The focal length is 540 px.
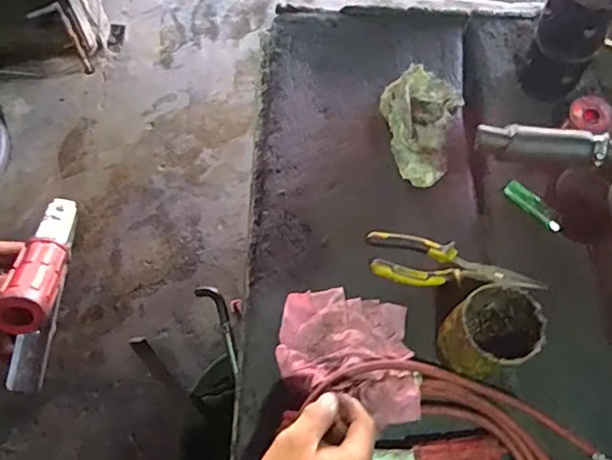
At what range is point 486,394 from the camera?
0.565 meters

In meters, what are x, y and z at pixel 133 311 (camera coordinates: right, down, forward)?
(-0.470, 0.222, 1.476)

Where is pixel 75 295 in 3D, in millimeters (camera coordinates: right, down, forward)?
(-633, 179, 1487)

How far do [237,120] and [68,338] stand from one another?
0.818 metres

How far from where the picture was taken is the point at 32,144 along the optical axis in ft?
5.555

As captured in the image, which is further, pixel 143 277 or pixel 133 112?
pixel 133 112

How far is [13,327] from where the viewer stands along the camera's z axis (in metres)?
0.341

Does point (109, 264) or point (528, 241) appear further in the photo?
point (109, 264)

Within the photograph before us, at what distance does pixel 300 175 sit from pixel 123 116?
1217mm

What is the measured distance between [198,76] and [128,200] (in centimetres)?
50.7

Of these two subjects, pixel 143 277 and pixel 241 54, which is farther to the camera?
pixel 241 54

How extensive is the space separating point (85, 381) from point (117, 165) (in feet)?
2.105

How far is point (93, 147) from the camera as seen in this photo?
167.1cm

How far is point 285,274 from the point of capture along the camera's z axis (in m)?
0.646

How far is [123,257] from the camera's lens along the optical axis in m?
1.535

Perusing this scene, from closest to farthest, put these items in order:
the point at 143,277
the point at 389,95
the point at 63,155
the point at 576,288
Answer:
1. the point at 576,288
2. the point at 389,95
3. the point at 143,277
4. the point at 63,155

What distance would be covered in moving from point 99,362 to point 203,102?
867 mm

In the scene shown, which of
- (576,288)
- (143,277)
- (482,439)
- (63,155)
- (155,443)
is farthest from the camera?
(63,155)

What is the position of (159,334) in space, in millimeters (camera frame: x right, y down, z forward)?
(-397, 282, 1464)

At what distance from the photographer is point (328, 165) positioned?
0.707 metres

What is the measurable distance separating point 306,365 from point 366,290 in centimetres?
12.1

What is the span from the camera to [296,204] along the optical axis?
67.5cm

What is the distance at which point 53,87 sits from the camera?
175.7cm
